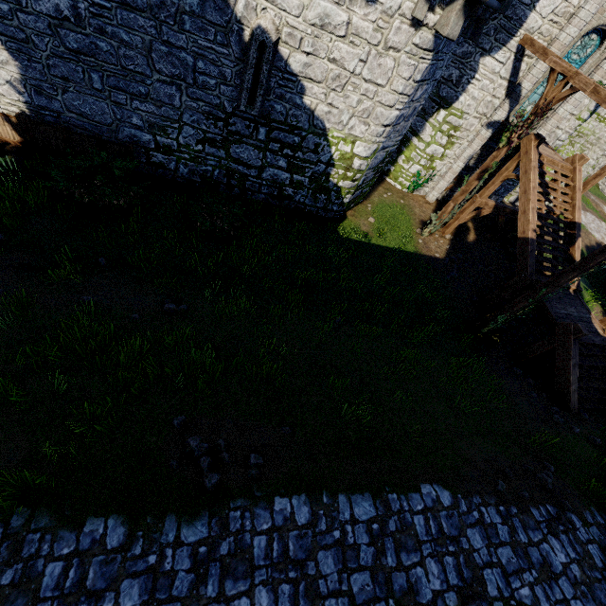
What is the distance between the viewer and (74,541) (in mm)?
4391

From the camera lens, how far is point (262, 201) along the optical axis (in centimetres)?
1305

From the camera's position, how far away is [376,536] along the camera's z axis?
5090 mm

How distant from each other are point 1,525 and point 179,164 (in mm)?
10912

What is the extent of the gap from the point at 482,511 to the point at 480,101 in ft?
54.9

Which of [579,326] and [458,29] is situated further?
[579,326]

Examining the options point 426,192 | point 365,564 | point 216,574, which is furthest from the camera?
point 426,192

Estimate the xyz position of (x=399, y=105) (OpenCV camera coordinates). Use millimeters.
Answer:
(3303, -6785, 10414)

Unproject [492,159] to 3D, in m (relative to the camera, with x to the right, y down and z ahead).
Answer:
(8.16, -6.16, 13.02)

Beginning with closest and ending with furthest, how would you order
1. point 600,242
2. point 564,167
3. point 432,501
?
1. point 432,501
2. point 564,167
3. point 600,242

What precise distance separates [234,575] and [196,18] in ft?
40.1

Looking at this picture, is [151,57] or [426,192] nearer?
[151,57]

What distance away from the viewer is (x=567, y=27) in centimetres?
1193

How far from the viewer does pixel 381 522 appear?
5.23 m

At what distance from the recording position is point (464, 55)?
13.5 metres

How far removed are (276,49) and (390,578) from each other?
12462mm

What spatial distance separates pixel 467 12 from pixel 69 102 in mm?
11857

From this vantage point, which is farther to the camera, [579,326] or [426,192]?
[426,192]

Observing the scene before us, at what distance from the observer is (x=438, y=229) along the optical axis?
55.9 ft

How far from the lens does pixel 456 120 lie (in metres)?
15.0

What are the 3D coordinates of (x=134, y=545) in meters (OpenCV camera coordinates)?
(-2.47, 3.57, 4.46)

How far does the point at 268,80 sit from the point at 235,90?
1094mm

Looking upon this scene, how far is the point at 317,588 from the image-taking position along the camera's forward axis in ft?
15.0
